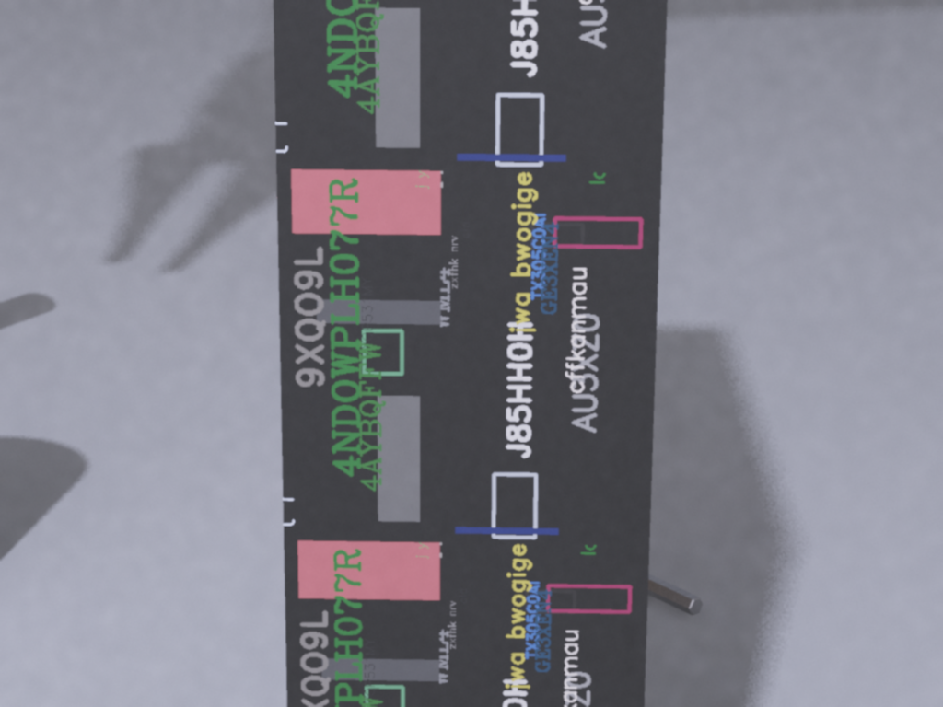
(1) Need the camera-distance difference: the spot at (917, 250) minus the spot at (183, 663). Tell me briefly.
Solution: 44.2 centimetres more distance.
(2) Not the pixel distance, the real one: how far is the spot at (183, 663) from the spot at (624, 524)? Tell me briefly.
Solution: ~29.2 centimetres
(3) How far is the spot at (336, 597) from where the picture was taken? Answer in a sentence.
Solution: It's roughly 33.2 centimetres from the lens.
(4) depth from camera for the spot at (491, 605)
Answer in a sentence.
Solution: The spot at (491, 605) sits about 33.1 centimetres away.
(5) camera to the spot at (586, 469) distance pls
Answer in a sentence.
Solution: The spot at (586, 469) sits about 32.5 centimetres away.
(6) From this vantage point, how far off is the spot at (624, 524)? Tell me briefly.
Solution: Close to 32.7 centimetres.
